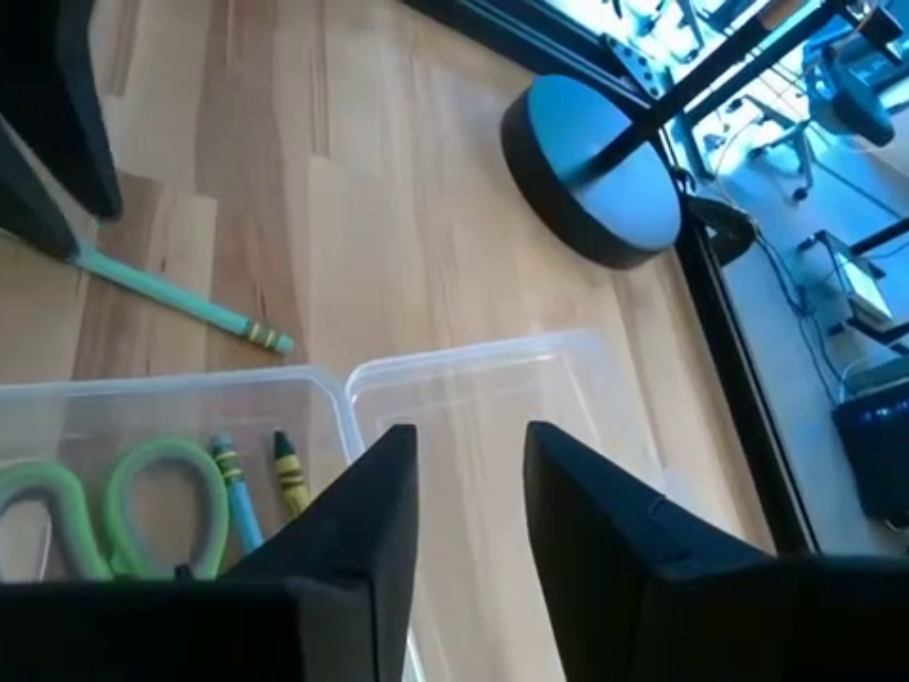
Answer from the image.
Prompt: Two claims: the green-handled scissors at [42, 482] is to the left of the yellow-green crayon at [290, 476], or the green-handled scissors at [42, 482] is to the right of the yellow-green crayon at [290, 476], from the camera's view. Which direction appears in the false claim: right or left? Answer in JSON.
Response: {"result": "right"}

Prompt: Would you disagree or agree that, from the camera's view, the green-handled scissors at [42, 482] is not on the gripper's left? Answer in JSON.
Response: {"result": "disagree"}

